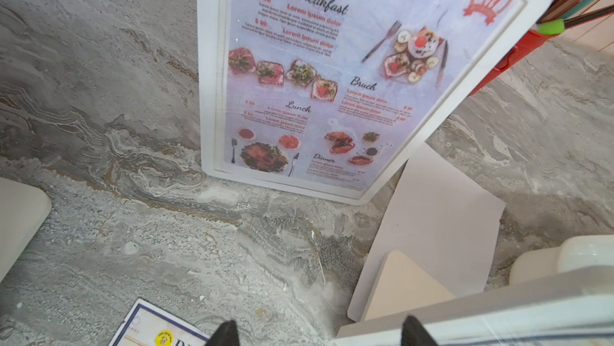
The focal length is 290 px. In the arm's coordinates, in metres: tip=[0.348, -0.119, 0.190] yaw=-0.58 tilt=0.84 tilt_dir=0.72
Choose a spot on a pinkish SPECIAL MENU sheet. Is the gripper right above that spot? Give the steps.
Pinkish SPECIAL MENU sheet: pixel (361, 25)
Where the gripper would land: (262, 295)
Gap right in the image ≈ 0.025 m
Gap up in the image ≈ 0.131 m
Image right, in the arm's axes = (cos(yaw), sin(yaw)) = (cos(-0.58), sin(-0.58)) = (0.836, -0.548)
Image up, in the arm's axes = (-sin(yaw), cos(yaw)) = (0.548, 0.836)
Move = gap right × image right + gap up × image up = 0.025 × (0.836, -0.548) + 0.131 × (0.548, 0.836) = (0.093, 0.096) m
Goal = tip + move = (0.348, -0.119) + (0.093, 0.096) = (0.441, -0.023) m
Distance to move = √(0.093² + 0.096²) = 0.134 m
Lined up (within 0.02 m)? 0.134 ≥ 0.02, so no
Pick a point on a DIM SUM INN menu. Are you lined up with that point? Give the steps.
DIM SUM INN menu: pixel (155, 345)
Where the gripper would land: (262, 295)
Gap right in the image ≈ -0.080 m
Gap up in the image ≈ -0.033 m
Image right, in the arm's axes = (cos(yaw), sin(yaw)) = (cos(-0.58), sin(-0.58)) = (0.836, -0.548)
Image up, in the arm's axes = (-sin(yaw), cos(yaw)) = (0.548, 0.836)
Move = gap right × image right + gap up × image up = -0.080 × (0.836, -0.548) + (-0.033) × (0.548, 0.836) = (-0.085, 0.016) m
Goal = tip + move = (0.348, -0.119) + (-0.085, 0.016) = (0.263, -0.103) m
Distance to move = √((-0.085)² + 0.016²) = 0.086 m
Lined up (within 0.02 m)? 0.086 ≥ 0.02, so no
